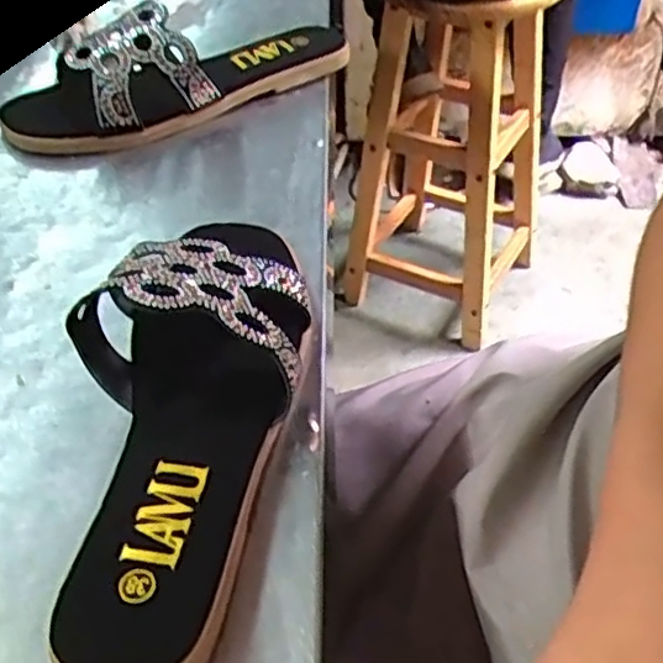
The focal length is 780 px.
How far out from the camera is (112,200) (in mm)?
458

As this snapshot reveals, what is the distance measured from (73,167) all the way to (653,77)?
4.938 feet

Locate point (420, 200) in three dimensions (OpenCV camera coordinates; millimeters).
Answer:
(177, -260, 1547)

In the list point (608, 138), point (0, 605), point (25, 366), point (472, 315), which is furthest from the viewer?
point (608, 138)

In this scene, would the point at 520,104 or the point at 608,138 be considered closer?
the point at 520,104

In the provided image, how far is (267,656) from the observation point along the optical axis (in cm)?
27.3

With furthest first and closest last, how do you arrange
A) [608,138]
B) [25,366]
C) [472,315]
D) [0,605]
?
[608,138] > [472,315] > [25,366] > [0,605]

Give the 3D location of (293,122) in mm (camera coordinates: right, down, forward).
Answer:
(-25, -139, 519)

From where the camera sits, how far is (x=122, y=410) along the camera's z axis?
34.0 cm

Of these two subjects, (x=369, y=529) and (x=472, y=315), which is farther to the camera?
(x=472, y=315)

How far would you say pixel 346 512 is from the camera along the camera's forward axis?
47.2 centimetres

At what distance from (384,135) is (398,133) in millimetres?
54

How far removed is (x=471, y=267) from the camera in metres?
1.258

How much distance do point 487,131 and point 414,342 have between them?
0.440 m

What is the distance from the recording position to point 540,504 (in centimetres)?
39.5

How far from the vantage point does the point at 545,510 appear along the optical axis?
1.283ft

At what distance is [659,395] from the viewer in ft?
1.001

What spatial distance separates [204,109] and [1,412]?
246mm

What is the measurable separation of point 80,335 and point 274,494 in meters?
0.108

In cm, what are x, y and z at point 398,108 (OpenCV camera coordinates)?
(10.3, -34.4, 119.5)

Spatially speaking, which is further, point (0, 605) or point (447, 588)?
point (447, 588)

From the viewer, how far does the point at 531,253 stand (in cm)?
152.0

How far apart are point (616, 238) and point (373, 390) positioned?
4.190 feet
